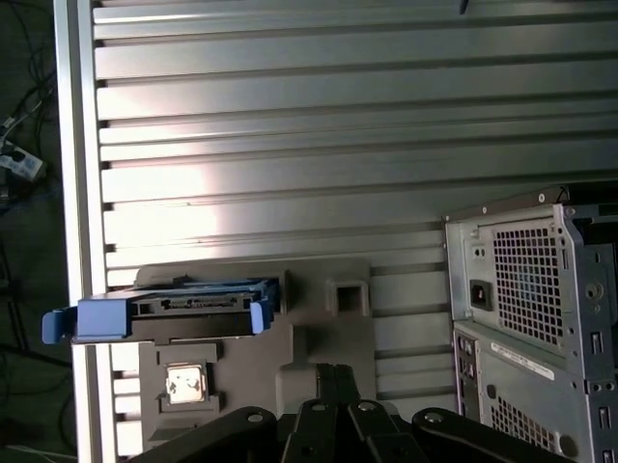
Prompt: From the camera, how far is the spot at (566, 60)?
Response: Approximately 15.0 in.

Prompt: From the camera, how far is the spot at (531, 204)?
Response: Approximately 8.9 in.

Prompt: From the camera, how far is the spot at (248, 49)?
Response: Approximately 14.6 in.

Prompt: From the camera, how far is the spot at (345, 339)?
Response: Approximately 14.1 in.

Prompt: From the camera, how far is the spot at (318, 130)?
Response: Approximately 14.5 in.

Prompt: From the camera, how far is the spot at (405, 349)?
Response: Approximately 14.3 in.

